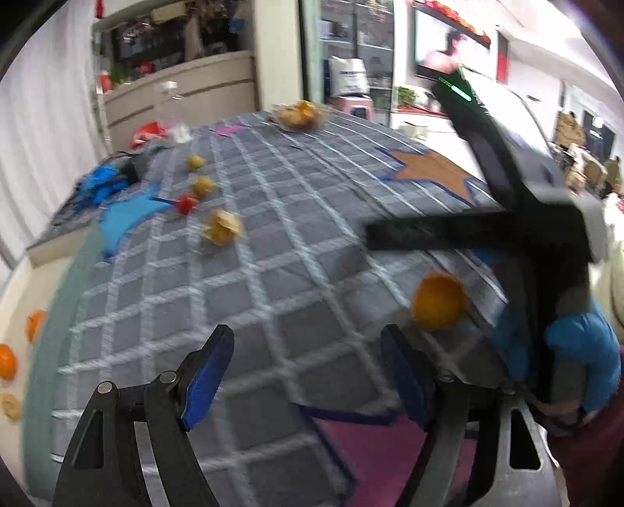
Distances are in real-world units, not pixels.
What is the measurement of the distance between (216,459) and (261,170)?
30.3 centimetres

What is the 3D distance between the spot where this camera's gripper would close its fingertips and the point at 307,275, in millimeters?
47

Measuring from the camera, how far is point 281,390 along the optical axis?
11.3 cm

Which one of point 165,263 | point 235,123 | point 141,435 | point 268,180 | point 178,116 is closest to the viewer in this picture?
point 141,435

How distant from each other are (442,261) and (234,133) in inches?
18.80

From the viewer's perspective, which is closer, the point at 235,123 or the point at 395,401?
the point at 395,401

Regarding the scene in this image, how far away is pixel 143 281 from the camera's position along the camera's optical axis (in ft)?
0.55

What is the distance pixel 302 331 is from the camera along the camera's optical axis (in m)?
0.14

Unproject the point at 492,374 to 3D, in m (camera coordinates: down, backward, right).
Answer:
(0.068, -0.105, 0.116)

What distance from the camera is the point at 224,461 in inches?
3.33

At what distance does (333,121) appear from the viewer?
467mm

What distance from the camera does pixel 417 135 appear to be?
2.06 metres

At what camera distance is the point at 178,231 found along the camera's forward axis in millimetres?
212

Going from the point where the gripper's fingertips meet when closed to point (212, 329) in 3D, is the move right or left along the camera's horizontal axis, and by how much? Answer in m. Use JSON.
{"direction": "left", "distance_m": 0.059}

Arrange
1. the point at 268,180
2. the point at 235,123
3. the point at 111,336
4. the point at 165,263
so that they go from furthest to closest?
the point at 235,123, the point at 268,180, the point at 165,263, the point at 111,336

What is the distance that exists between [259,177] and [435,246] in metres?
0.23

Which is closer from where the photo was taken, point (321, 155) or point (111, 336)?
point (111, 336)

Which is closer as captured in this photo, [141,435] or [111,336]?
[141,435]

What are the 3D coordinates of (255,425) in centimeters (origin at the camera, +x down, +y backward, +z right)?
(8.0, -10.0, -2.6)

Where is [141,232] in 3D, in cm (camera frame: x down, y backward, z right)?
(-3.8, -21.7, -18.1)

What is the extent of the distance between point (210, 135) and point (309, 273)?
1.584 ft

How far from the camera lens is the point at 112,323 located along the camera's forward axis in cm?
14.0

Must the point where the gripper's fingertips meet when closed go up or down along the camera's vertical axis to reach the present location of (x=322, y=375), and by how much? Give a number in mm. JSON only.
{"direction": "down", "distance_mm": 23}

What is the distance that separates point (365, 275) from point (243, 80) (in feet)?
5.45

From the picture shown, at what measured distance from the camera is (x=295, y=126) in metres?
0.40

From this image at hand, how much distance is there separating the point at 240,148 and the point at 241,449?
0.41 metres

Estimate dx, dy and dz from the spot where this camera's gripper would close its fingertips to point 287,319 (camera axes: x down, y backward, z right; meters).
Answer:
(-0.002, -0.013, -0.011)
